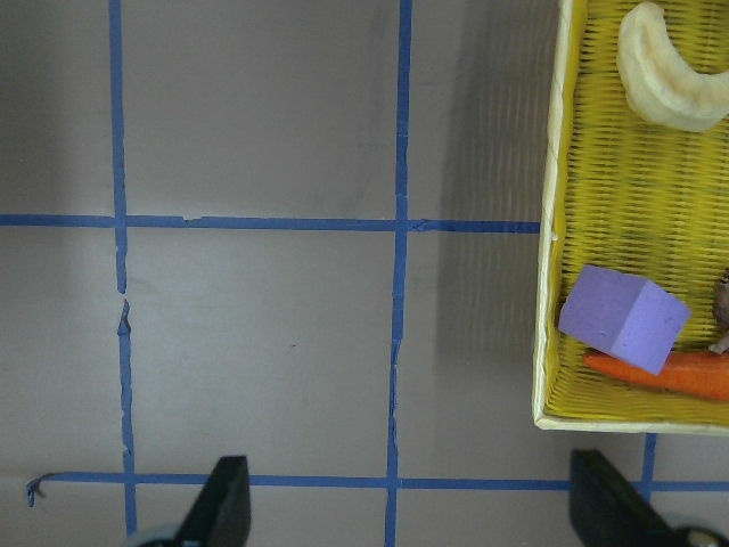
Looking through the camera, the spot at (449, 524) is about 50.3cm away.
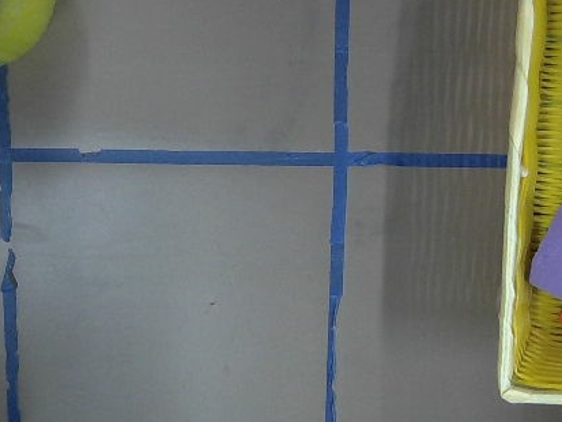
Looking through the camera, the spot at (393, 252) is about 46.9cm away.
